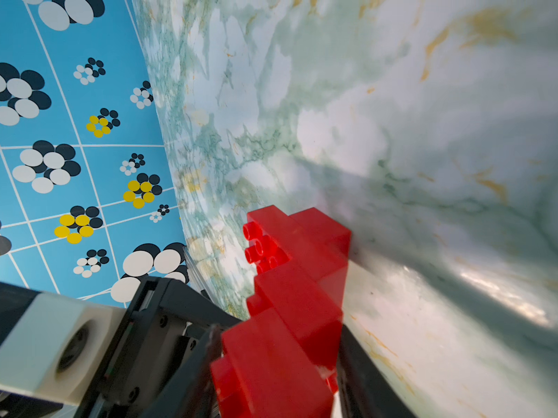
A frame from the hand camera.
The direct distance between the assembly seen at [293, 297] and the spot at pixel [127, 196] works out to sixty-six centimetres.
The spot at pixel [389, 106] lies at a distance from the spot at pixel [530, 168] of about four centimetres.
The assembly seen at [293, 297] is at a depth of eight centimetres.
In this image, the depth of the spot at pixel [127, 196] is roughly sixty centimetres.
